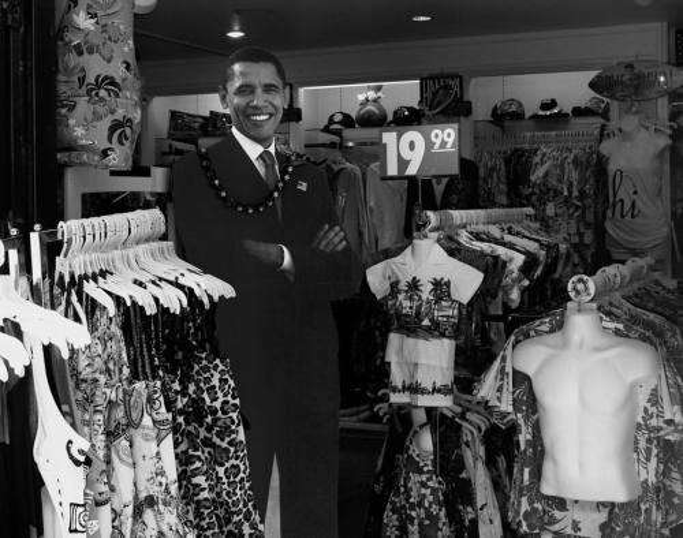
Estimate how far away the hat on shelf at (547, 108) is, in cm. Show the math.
Endpoints: (529, 116), (569, 116)
Actual size: about 33.7 cm
Size in pixels = 569 - 529 = 40 px
Focal length: about 930 px
Depth = focal length * actual size / size in pixels = 930 * 33.7 / 40 = 783.5 cm
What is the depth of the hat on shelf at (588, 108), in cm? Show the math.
Endpoints: (571, 108), (609, 111)
Actual size: about 31.6 cm
Size in pixels = sqrt((609 - 571)^2 + (111 - 108)^2) = 38 px
Depth = focal length * actual size / size in pixels = 930 * 31.6 / 38 = 773.4 cm
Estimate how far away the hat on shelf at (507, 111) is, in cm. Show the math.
Endpoints: (490, 113), (524, 108)
Actual size: about 28.6 cm
Size in pixels = sqrt((524 - 490)^2 + (113 - 108)^2) = 34 px
Depth = focal length * actual size / size in pixels = 930 * 28.6 / 34 = 782.3 cm
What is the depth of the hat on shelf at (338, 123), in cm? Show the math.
Endpoints: (321, 129), (354, 120)
Actual size: about 29.6 cm
Size in pixels = sqrt((354 - 321)^2 + (129 - 120)^2) = 34 px
Depth = focal length * actual size / size in pixels = 930 * 29.6 / 34 = 809.6 cm
